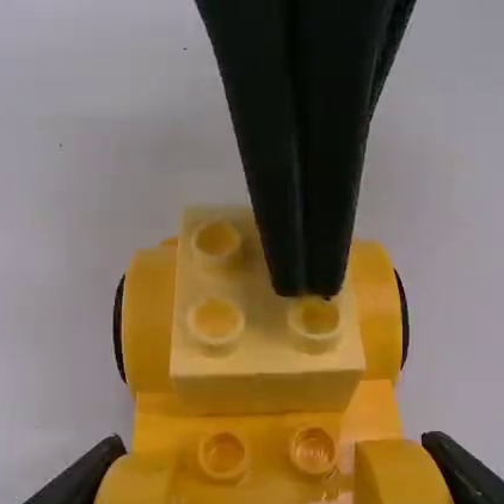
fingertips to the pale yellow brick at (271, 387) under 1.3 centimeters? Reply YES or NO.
NO
